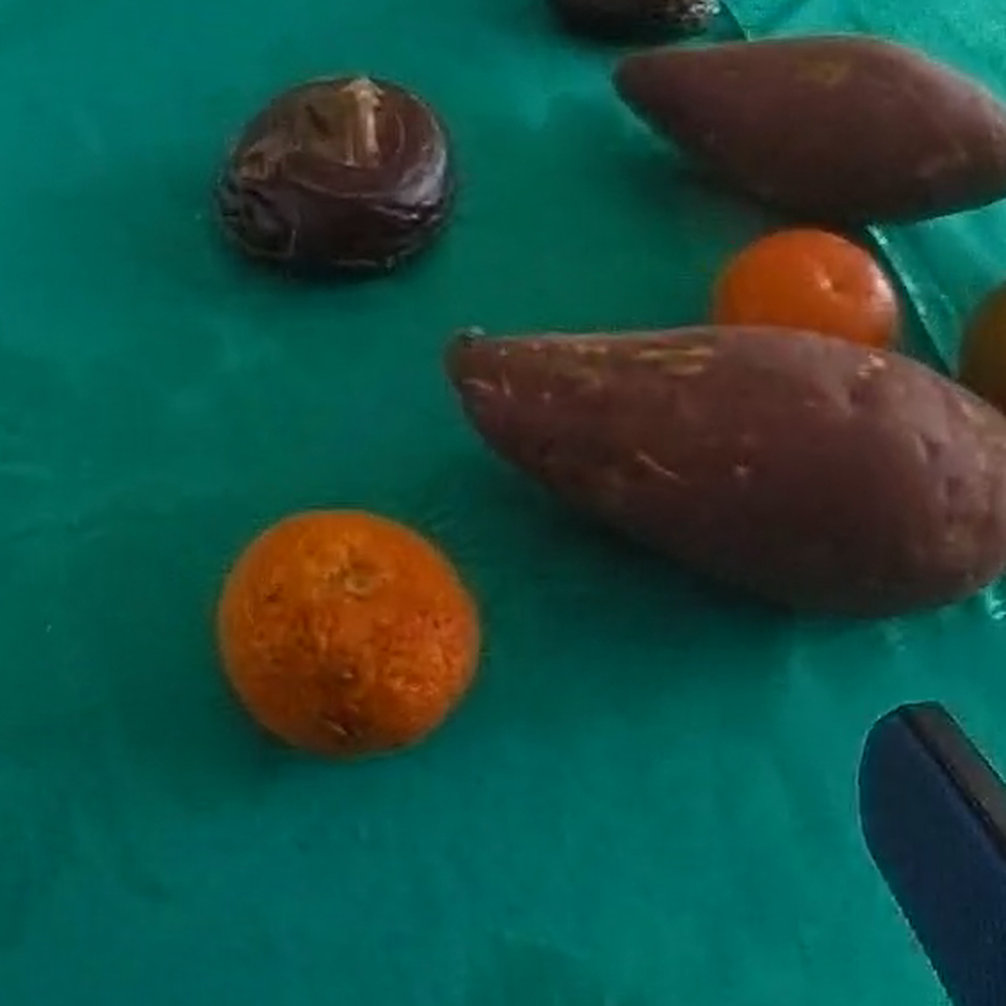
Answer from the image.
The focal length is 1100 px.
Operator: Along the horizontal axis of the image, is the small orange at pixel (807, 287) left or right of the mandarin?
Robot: right
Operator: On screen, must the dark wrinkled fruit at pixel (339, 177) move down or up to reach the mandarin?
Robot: down
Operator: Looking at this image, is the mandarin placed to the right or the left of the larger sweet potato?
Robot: left
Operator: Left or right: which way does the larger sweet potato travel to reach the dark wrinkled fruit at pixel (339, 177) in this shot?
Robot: left
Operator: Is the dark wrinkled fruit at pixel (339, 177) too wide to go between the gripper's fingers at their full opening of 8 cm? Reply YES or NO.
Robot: NO
